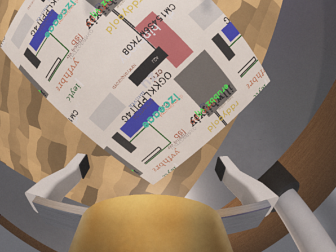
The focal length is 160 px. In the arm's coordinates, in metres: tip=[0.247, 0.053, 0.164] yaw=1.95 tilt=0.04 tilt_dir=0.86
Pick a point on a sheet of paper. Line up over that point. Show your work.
Sheet of paper: at (136, 66)
Where the gripper would land: (151, 127)
Error right in the picture ≈ -0.017 m
Error up in the picture ≈ 0.068 m
Picture right, in the arm's axes = (cos(yaw), sin(yaw)) = (cos(1.95), sin(1.95)) = (-0.370, 0.929)
Picture up, in the arm's axes = (-sin(yaw), cos(yaw)) = (-0.929, -0.370)
Move = error right × picture right + error up × picture up = -0.017 × (-0.370, 0.929) + 0.068 × (-0.929, -0.370) = (-0.057, -0.041) m
New position = tip + move = (0.247, 0.053) + (-0.057, -0.041) = (0.190, 0.012) m
Distance to move = √((-0.057)² + (-0.041)²) = 0.070 m
Lined up to begin with (within 0.02 m)? 0.070 ≥ 0.02, so no
